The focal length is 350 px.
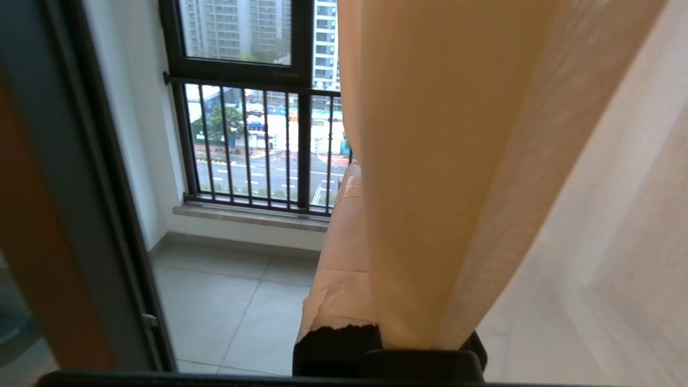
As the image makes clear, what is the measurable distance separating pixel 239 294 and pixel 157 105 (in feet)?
3.570

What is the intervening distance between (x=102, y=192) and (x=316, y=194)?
5.736 ft

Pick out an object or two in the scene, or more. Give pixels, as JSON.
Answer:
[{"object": "curtains", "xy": [441, 160]}]

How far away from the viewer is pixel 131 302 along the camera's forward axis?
0.445 metres

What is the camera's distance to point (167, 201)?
2067mm

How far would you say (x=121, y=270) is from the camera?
41.5 centimetres

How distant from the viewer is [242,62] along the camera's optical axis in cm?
178.3

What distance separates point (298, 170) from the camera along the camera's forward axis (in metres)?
2.039

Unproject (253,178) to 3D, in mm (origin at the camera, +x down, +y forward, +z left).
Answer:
(-111, 2118, 560)

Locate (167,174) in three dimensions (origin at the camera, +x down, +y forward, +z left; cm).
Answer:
(-12.9, 197.5, 102.0)

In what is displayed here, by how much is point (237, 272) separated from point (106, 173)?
175.9cm

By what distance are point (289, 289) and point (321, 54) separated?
4.142ft

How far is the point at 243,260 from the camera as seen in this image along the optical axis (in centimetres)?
211.5

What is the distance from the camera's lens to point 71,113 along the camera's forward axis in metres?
0.321

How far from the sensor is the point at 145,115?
5.884ft
